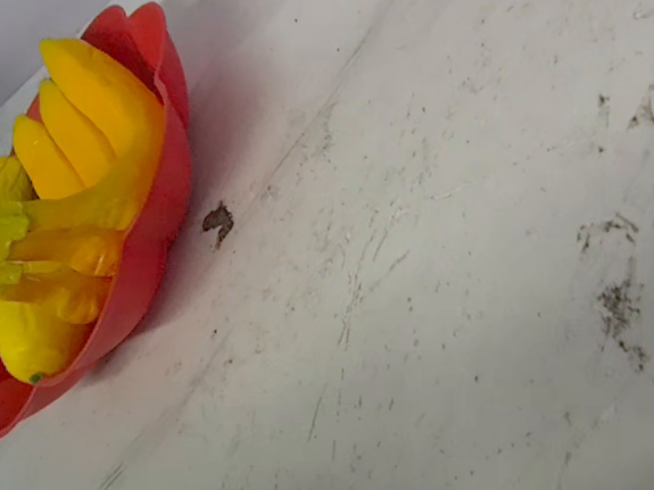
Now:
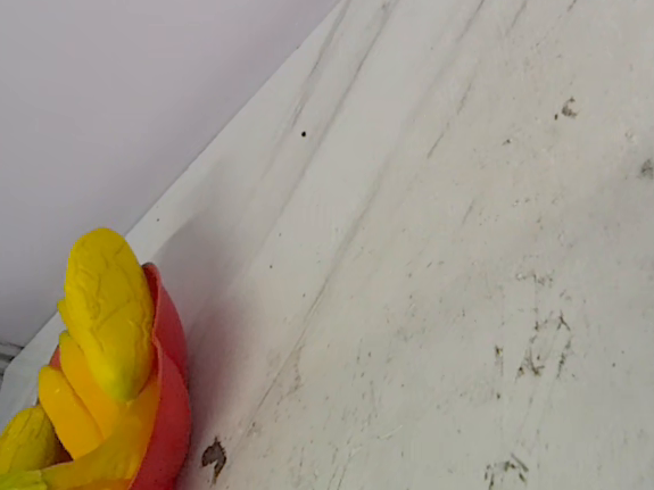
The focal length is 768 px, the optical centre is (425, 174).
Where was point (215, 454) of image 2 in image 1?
[219, 218]
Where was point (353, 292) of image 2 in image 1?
[403, 43]
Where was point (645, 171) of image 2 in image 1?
out of view
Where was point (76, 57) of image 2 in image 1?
out of view
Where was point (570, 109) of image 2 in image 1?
out of view
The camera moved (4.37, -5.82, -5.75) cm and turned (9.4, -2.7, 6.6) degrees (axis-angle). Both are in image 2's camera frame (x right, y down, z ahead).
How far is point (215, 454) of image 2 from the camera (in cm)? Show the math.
Same point in image 1: (219, 218)
Lens distortion: small, but non-square pixels can throw off triangulation
Depth by eye: about 47.4 cm
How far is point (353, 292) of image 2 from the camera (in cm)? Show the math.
Same point in image 1: (403, 43)
Lens distortion: small, but non-square pixels can throw off triangulation
Depth by eye: about 42.2 cm
